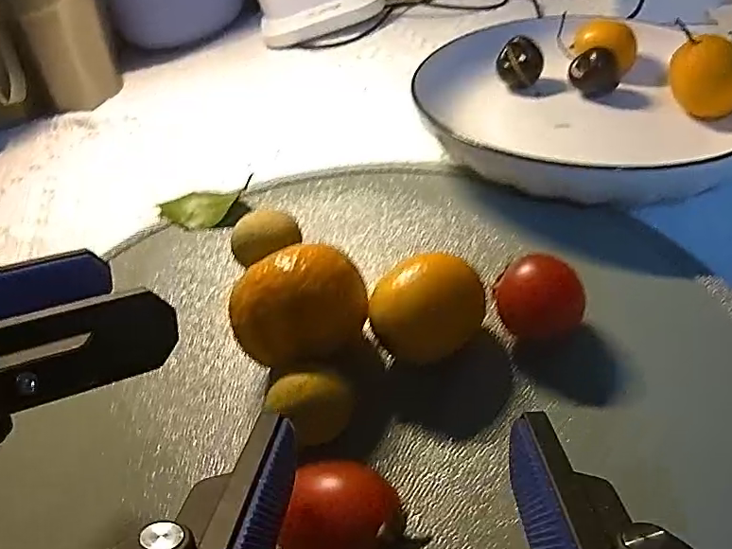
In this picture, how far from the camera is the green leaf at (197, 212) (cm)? Roughly 26.7 centimeters.
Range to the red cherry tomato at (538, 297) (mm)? 166 millimeters.
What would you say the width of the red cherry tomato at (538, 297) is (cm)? That'd be about 2.6 centimeters.
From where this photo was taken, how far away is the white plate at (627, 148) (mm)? Maybe 245 millimeters.
